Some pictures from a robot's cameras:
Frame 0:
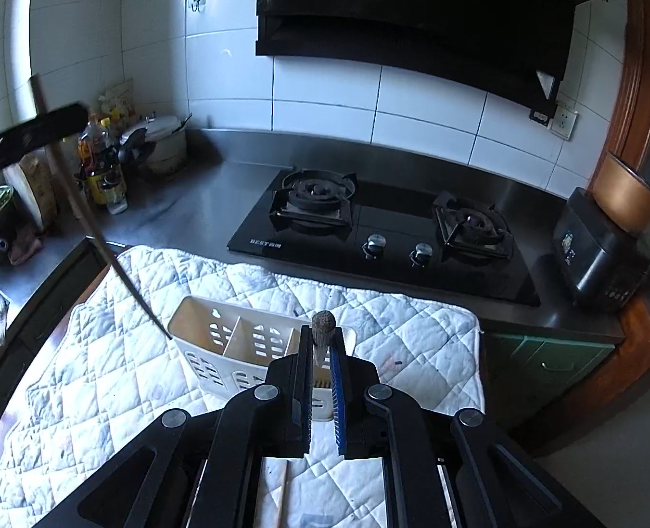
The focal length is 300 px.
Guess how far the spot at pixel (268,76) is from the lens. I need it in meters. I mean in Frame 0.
The estimated depth of the spot at pixel (268,76) from the camera is 0.784 m.
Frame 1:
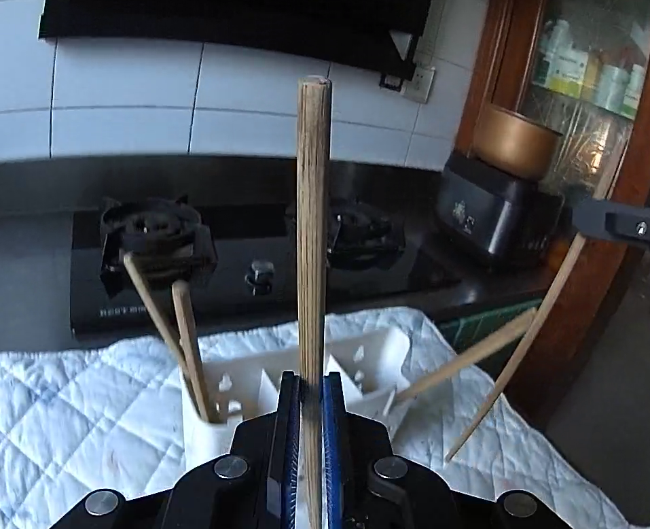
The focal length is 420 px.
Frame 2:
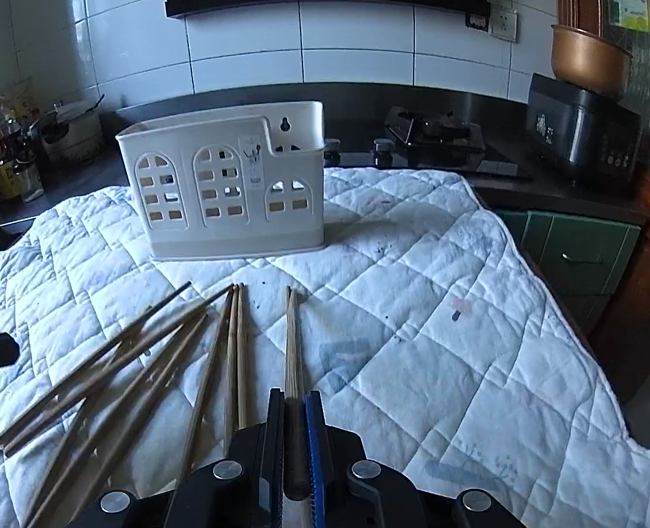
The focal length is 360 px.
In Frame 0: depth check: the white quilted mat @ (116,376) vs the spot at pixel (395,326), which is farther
Of the white quilted mat @ (116,376) and the spot at pixel (395,326), the one sitting further away is the spot at pixel (395,326).
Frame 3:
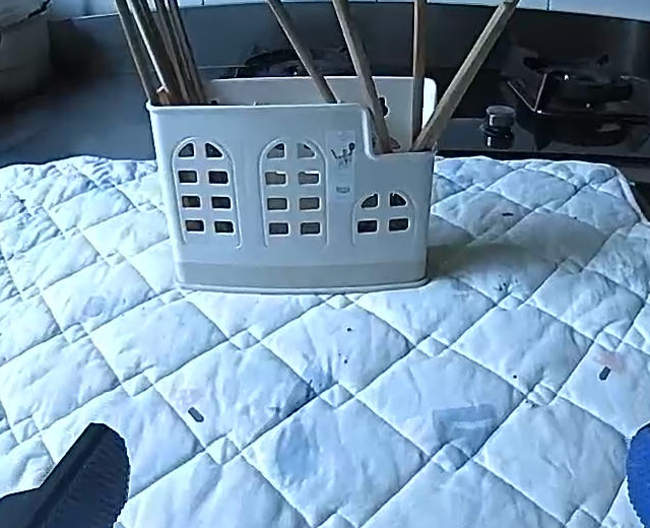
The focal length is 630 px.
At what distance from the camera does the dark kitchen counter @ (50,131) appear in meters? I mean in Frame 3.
The z-distance from the camera to the dark kitchen counter @ (50,131) is 0.875 m.
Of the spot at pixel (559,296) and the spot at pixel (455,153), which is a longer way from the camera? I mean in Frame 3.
Seen from the camera, of the spot at pixel (559,296) and the spot at pixel (455,153) the further one is the spot at pixel (455,153).
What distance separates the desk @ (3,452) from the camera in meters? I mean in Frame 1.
Along the camera's viewing axis, the desk @ (3,452) is 0.283 m out.
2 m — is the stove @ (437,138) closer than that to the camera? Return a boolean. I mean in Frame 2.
True
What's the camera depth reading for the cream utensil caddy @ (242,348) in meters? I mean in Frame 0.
The cream utensil caddy @ (242,348) lies at roughly 0.327 m from the camera.
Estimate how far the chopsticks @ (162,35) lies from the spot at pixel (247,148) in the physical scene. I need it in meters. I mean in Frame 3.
The real-world distance between the spot at pixel (247,148) and the chopsticks @ (162,35) is approximately 0.110 m.
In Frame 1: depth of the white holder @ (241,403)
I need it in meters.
The camera sees the white holder @ (241,403) at a depth of 0.310 m.
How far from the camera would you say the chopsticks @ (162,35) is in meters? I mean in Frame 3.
The chopsticks @ (162,35) is at a depth of 0.416 m.
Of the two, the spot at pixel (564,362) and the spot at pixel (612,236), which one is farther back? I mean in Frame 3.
Depth comparison of the spot at pixel (564,362) and the spot at pixel (612,236): the farther is the spot at pixel (612,236).
